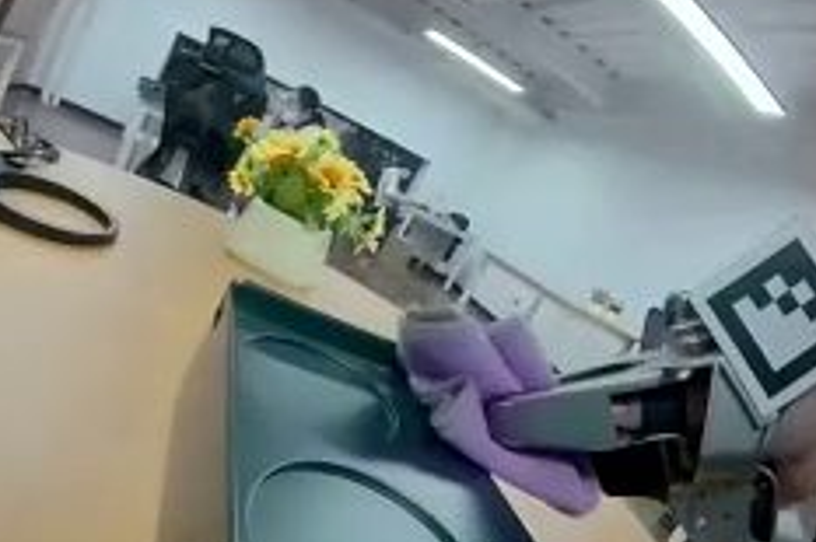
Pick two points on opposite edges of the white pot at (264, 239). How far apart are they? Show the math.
Actual size ≈ 13.1 cm
Opposite edges: (231, 221), (325, 268)
Size in pixels = √((325 - 231)² + (268 - 221)²) = 105 px
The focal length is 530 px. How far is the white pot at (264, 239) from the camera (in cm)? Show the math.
Distance from the camera = focal length · actual size / size in pixels = 530 · 13.1 / 105 = 66.1 cm
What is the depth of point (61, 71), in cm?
448.1
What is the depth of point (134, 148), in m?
2.82
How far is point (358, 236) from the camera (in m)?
0.64
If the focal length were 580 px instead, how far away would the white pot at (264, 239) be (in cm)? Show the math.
Distance from the camera = focal length · actual size / size in pixels = 580 · 13.1 / 105 = 72.4 cm
